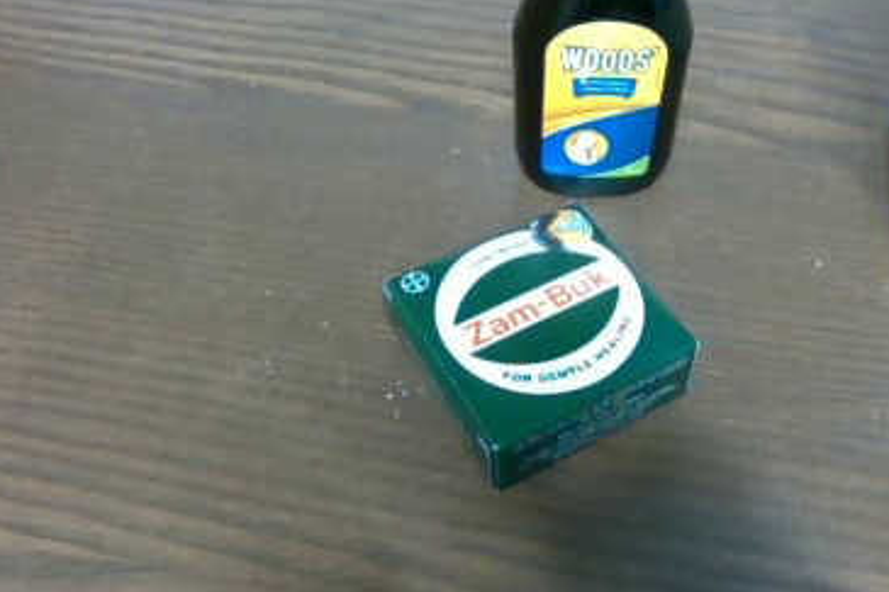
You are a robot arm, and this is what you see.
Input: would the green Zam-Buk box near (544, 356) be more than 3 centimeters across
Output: Yes
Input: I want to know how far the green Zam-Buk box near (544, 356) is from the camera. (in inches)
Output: 8.2 inches
